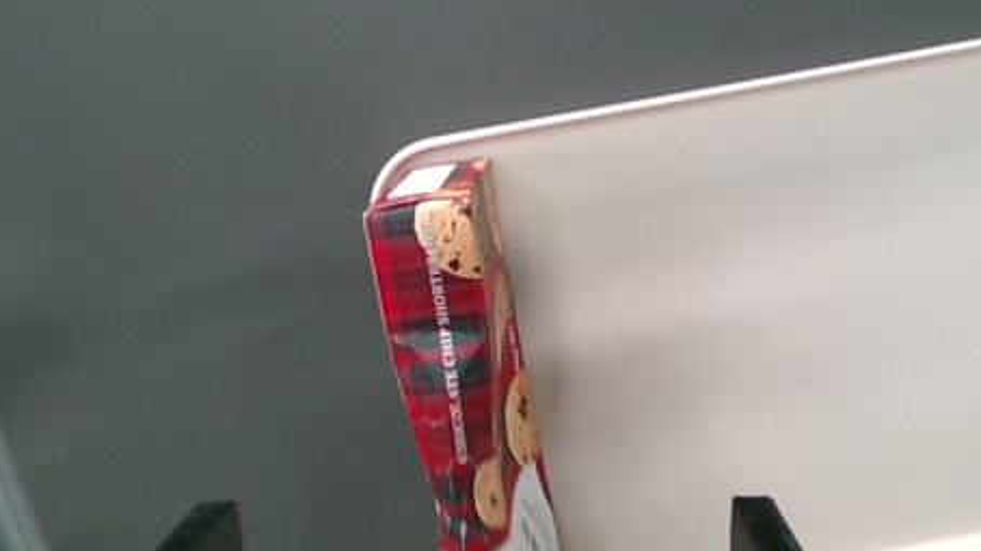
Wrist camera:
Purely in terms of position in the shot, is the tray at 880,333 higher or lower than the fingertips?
higher
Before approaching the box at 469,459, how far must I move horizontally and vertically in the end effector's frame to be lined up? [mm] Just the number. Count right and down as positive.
-8, +24
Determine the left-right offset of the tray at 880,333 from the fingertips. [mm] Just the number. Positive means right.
+154
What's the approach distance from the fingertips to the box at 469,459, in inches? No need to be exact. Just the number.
3
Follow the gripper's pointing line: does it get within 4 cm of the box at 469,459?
yes
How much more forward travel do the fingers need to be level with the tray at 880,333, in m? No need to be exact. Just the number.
0.18
